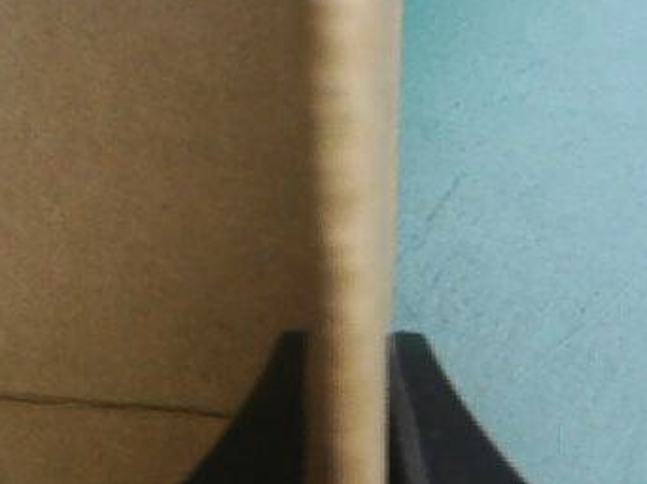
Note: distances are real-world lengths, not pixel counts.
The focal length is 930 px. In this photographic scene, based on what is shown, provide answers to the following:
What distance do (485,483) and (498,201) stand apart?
0.36 meters

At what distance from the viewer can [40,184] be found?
0.564 feet

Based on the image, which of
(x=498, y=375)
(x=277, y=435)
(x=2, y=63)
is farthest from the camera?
(x=498, y=375)

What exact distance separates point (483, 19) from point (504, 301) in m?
0.14

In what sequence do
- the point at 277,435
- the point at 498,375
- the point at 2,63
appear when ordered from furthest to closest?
the point at 498,375 → the point at 2,63 → the point at 277,435

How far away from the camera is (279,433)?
3.68 inches

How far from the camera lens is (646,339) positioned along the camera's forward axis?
16.63 inches

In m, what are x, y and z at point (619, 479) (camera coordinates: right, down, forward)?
(0.126, 0.100, 0.408)

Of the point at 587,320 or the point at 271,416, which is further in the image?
the point at 587,320

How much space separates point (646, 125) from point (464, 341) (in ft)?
0.46

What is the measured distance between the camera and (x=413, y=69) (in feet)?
1.50

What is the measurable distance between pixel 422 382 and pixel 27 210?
9.7 cm

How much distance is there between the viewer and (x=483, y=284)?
1.413 ft

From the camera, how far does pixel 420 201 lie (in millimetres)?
441

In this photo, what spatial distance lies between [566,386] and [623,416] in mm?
27

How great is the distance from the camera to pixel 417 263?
433 millimetres

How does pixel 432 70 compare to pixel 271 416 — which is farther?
pixel 432 70

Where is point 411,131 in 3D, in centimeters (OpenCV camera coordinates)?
(4.3, -5.4, 45.0)

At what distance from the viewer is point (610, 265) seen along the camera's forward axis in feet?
1.41

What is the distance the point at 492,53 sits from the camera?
0.46m

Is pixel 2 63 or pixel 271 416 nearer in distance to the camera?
pixel 271 416

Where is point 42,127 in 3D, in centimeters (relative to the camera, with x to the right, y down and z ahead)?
(-5.0, -2.1, 16.8)

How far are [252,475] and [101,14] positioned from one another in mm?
101
